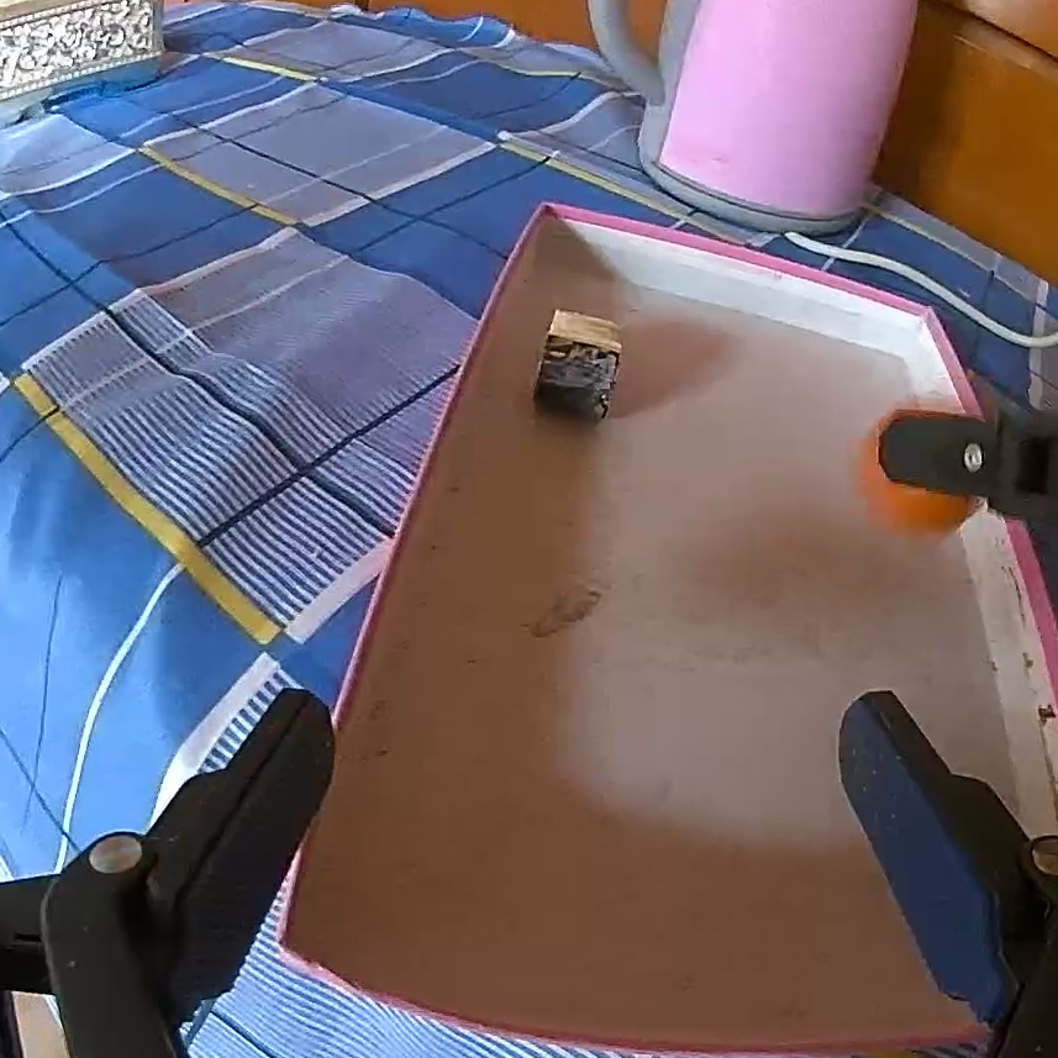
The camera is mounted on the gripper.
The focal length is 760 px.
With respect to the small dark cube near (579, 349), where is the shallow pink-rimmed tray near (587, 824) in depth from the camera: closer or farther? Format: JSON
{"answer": "closer"}
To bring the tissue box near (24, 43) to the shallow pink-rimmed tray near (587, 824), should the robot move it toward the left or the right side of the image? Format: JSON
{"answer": "right"}
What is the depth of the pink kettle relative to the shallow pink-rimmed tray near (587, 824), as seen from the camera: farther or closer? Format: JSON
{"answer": "farther"}
